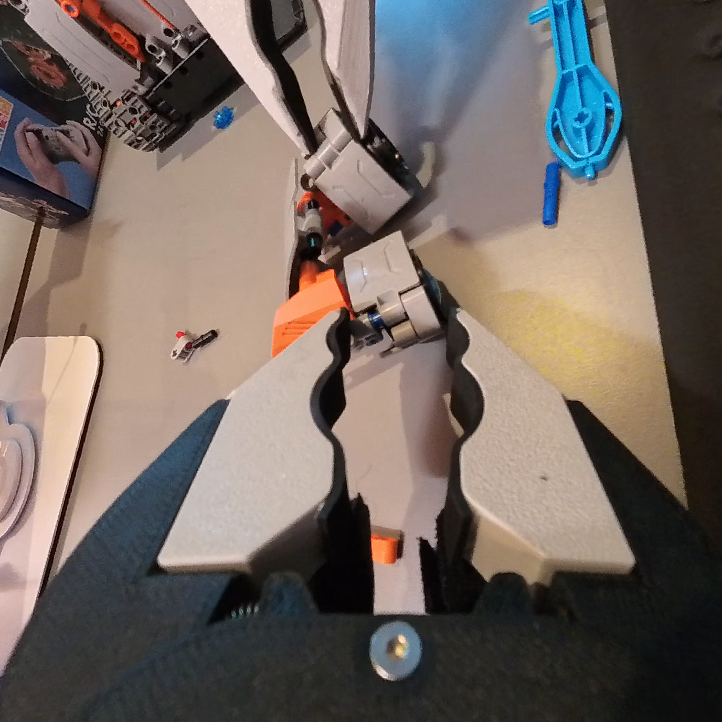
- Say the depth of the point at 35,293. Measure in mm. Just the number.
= 421
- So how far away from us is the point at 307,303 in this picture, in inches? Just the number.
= 6.2
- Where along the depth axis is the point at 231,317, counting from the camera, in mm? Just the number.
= 254
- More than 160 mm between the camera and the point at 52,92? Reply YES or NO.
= YES
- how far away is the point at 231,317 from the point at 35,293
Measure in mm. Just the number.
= 279
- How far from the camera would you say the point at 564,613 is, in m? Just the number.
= 0.056
